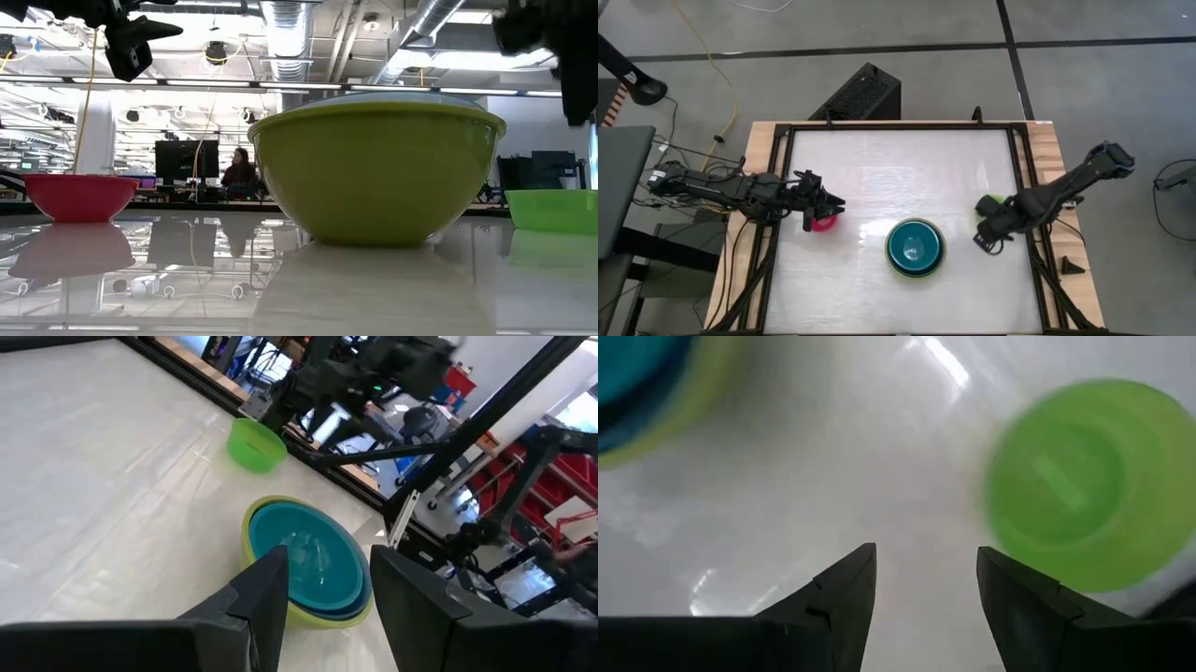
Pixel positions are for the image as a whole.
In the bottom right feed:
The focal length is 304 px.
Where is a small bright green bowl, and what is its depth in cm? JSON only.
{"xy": [1079, 485], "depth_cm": 19.9}
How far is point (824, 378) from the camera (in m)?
0.211
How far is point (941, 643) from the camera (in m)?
0.222
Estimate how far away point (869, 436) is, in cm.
21.1
